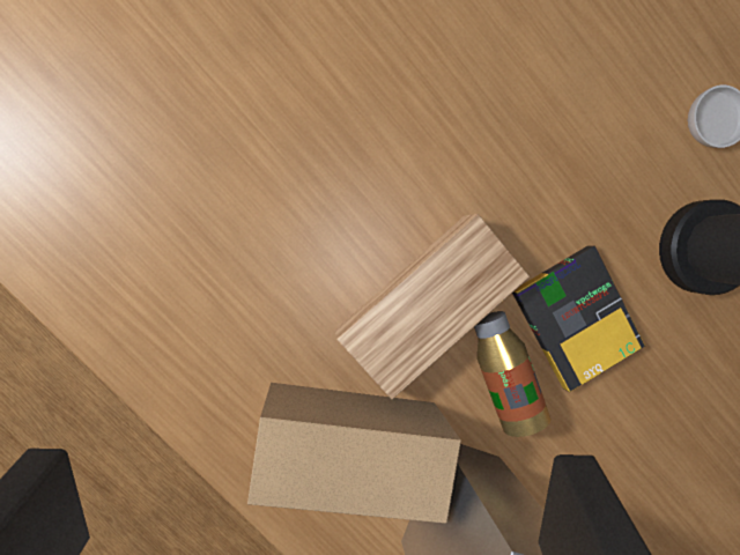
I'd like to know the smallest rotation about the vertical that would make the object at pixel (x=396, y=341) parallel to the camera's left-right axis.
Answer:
about 41 degrees
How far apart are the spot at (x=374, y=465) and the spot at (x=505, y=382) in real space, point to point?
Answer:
about 13.7 centimetres
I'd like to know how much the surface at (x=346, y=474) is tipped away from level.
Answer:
about 0 degrees
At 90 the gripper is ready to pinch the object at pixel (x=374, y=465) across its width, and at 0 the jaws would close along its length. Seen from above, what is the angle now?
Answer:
about 8 degrees
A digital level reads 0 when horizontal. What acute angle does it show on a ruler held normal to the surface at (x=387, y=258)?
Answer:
about 90 degrees
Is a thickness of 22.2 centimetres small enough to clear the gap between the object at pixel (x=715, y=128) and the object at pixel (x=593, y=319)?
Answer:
no
